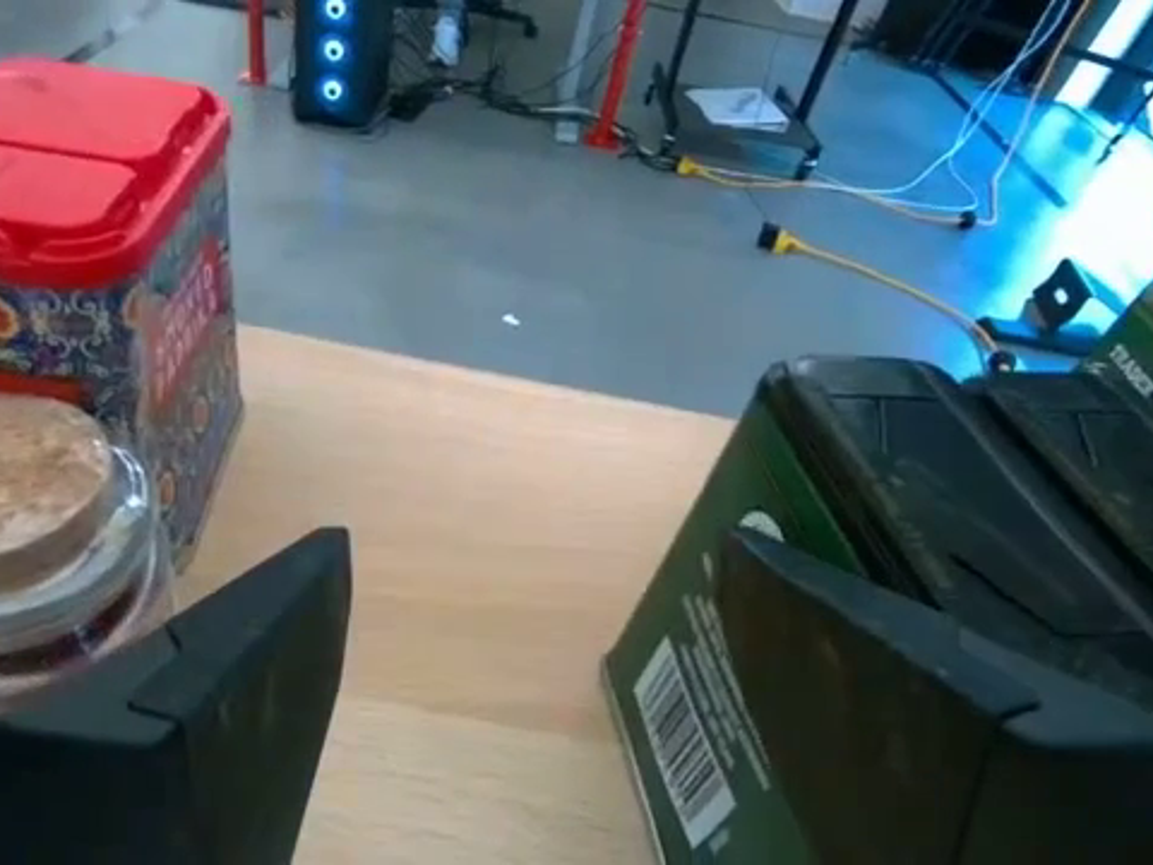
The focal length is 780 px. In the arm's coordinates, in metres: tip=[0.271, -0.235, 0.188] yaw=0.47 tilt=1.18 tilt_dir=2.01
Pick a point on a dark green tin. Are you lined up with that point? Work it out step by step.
Dark green tin: at (906, 529)
Going straight down, the gripper lands at: (495, 742)
Gap right in the picture: about 0.038 m
Gap up in the picture: about -0.010 m, after correcting for the viewing angle (in raw pixels, the point is above the landing spot)
Picture right, in the arm's axes = (cos(yaw), sin(yaw)) = (cos(0.47), sin(0.47)) = (0.892, 0.453)
Picture up, in the arm's axes = (-sin(yaw), cos(yaw)) = (-0.453, 0.892)
Move = gap right * picture right + gap up * picture up = 0.038 * (0.892, 0.453) + (-0.010) * (-0.453, 0.892) = (0.038, 0.008) m
Goal = tip + move = (0.271, -0.235) + (0.038, 0.008) = (0.309, -0.227) m
Length of the move = sqrt(0.038^2 + 0.008^2) = 0.039 m
Lined up (within 0.02 m)? 0.039 >= 0.02, so no
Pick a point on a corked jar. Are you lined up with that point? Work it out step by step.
Corked jar: at (8, 481)
Going straight down, the gripper lands at: (495, 742)
Gap right in the picture: about -0.076 m
Gap up in the picture: about 0.006 m
Picture right, in the arm's axes = (cos(yaw), sin(yaw)) = (cos(0.47), sin(0.47)) = (0.892, 0.453)
Picture up, in the arm's axes = (-sin(yaw), cos(yaw)) = (-0.453, 0.892)
Move = gap right * picture right + gap up * picture up = -0.076 * (0.892, 0.453) + 0.006 * (-0.453, 0.892) = (-0.071, -0.029) m
Goal = tip + move = (0.271, -0.235) + (-0.071, -0.029) = (0.200, -0.264) m
Length of the move = sqrt((-0.071)^2 + (-0.029)^2) = 0.077 m
Lined up (within 0.02 m)? 0.077 >= 0.02, so no
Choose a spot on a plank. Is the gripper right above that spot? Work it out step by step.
Plank: at (474, 553)
Going straight down, the gripper lands at: (495, 742)
Gap right in the picture: about -0.005 m
Gap up in the picture: about 0.044 m
Picture right, in the arm's axes = (cos(yaw), sin(yaw)) = (cos(0.47), sin(0.47)) = (0.892, 0.453)
Picture up, in the arm's axes = (-sin(yaw), cos(yaw)) = (-0.453, 0.892)
Move = gap right * picture right + gap up * picture up = -0.005 * (0.892, 0.453) + 0.044 * (-0.453, 0.892) = (-0.024, 0.037) m
Goal = tip + move = (0.271, -0.235) + (-0.024, 0.037) = (0.247, -0.198) m
Length of the move = sqrt((-0.024)^2 + 0.037^2) = 0.044 m
Lined up (within 0.02 m)? 0.044 >= 0.02, so no
